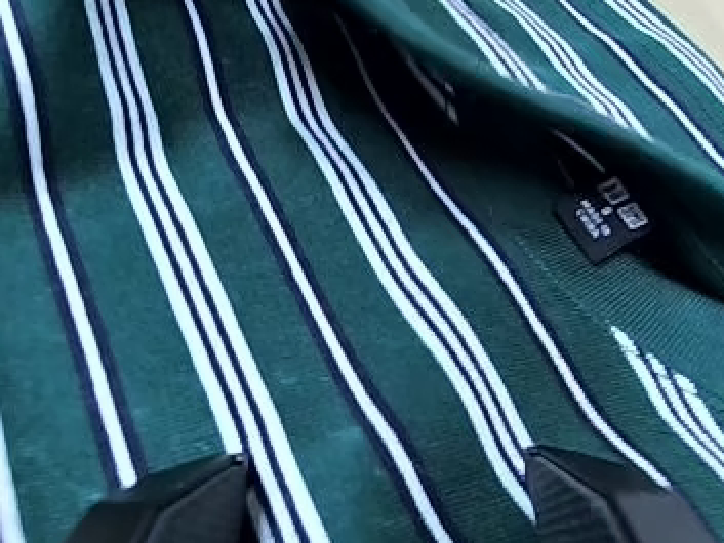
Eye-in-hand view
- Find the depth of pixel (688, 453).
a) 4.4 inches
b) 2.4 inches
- a)
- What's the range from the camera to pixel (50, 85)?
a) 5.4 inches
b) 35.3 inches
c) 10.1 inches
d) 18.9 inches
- a)
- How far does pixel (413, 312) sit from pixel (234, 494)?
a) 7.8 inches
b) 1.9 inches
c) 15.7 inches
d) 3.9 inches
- b)
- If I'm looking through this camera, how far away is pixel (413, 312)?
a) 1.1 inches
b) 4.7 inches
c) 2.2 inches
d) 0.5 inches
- b)
